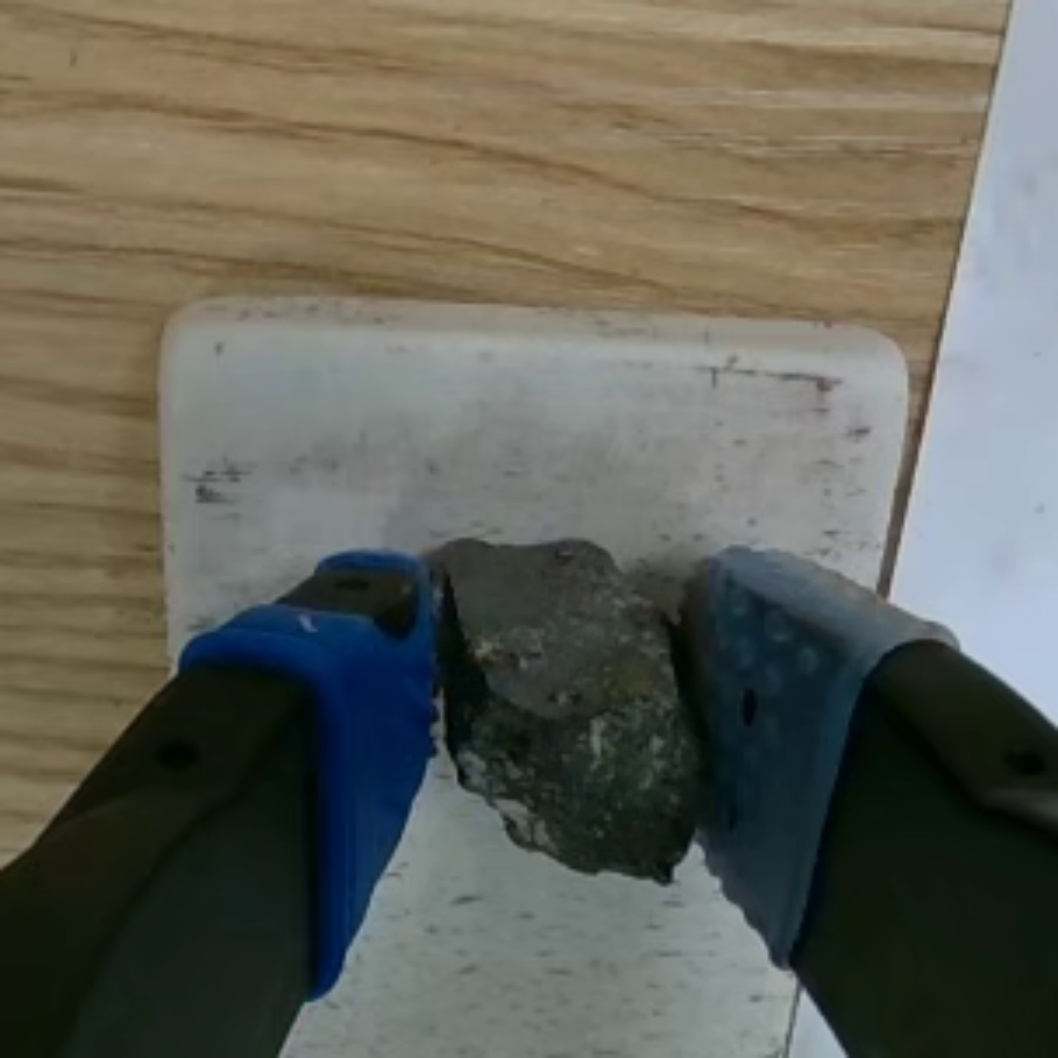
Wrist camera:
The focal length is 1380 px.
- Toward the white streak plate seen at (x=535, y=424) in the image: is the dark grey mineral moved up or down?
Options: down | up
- up
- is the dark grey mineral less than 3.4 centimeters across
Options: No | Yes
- Yes
